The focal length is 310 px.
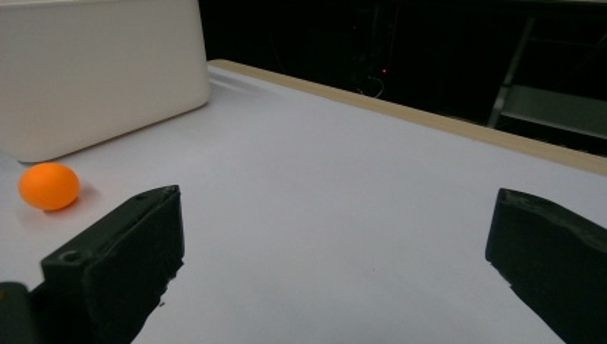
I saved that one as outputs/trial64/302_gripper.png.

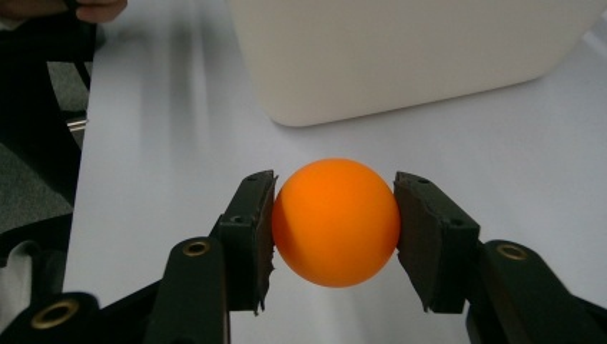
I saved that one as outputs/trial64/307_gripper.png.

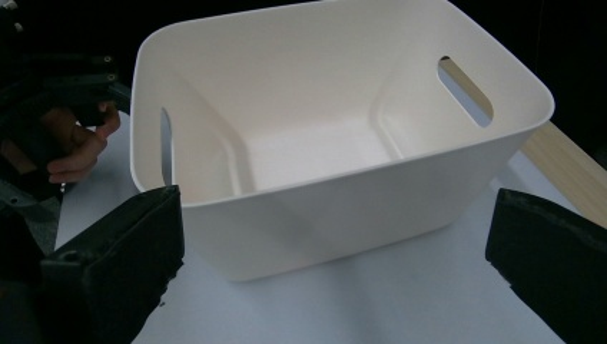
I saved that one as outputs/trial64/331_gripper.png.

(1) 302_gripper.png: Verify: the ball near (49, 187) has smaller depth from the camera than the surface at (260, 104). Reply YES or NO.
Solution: YES.
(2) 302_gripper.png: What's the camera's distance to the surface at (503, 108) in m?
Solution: 1.271
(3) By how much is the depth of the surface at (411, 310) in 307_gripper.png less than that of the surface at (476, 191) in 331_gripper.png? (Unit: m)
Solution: 0.067
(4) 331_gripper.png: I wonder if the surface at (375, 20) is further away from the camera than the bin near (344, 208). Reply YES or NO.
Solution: YES.
